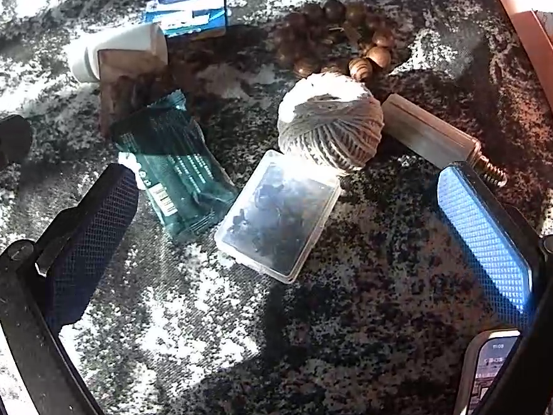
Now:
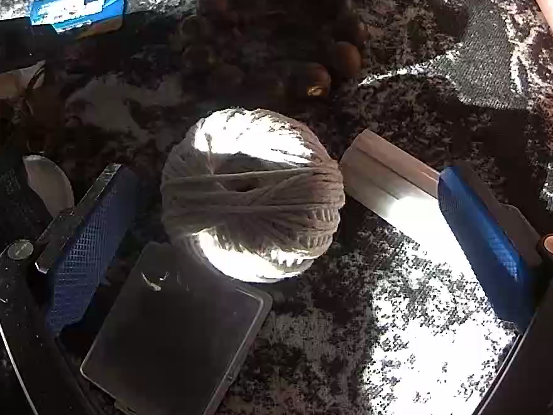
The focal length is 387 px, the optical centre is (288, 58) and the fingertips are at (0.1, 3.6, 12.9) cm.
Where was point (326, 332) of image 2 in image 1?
[372, 214]
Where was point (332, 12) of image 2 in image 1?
[372, 30]
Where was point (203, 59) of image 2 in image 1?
[291, 54]
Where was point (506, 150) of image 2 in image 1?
[483, 115]
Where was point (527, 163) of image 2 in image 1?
[498, 123]
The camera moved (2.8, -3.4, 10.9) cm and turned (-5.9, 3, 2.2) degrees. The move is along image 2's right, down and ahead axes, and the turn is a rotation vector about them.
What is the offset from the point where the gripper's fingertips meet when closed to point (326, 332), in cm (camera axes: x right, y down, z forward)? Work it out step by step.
Same point in image 1: (372, 214)
Lens distortion: too large to triangulate
Estimated depth ≈ 11.9 cm
Right of the camera ≈ 1.4 cm
Down from the camera ≈ 10.4 cm
Offset = (right, down, depth) − fingertips = (1.4, 10.4, 11.9) − (0.1, 3.6, 12.9) = (1.3, 6.8, -1.0) cm
Is that point where the fingertips would close? no
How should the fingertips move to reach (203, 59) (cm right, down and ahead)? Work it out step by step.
Same point in image 1: (291, 54)
Lens distortion: small
With the camera's turn undone = (291, 54) rotated by (5.9, -3, -2.2) degrees = (270, 14)
Parallax in x = 270 − 203 = 67 px
Pixels from centre = 270 − 288 = -18 px
Depth = (focal length × move right − pixels from centre × move ahead) / parallax = (387 × 2.8 − (-18) × 10.9) / 67 = (1083.6 − (-196.2)) / 67 = 1279.8 / 67 = 19.1 cm
Right of the camera = (x − centre x) × depth / focal length = (203 − 288) × 19.1 / 387 = -4.2 cm
Down from the camera = (y − centre y) × depth / focal length = (59 − 58) × 19.1 / 387 = 0.0 cm
Offset = (right, down, depth) − fingertips = (-4.2, 0.0, 19.1) − (0.1, 3.6, 12.9) = (-4.3, -3.6, 6.2) cm
Is that point where the fingertips would close? no
